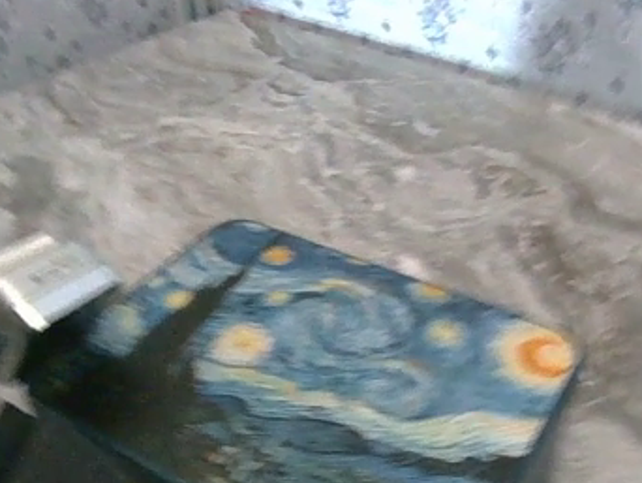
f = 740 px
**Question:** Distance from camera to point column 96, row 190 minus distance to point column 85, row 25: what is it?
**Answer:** -10.3 inches.

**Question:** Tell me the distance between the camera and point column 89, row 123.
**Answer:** 24.0 inches.

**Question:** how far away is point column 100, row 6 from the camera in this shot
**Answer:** 31.1 inches.

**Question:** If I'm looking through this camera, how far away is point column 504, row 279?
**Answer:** 16.4 inches.

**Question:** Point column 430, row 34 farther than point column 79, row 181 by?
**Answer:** 5.9 inches.

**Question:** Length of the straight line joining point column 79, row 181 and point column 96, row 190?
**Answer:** 0.9 inches.

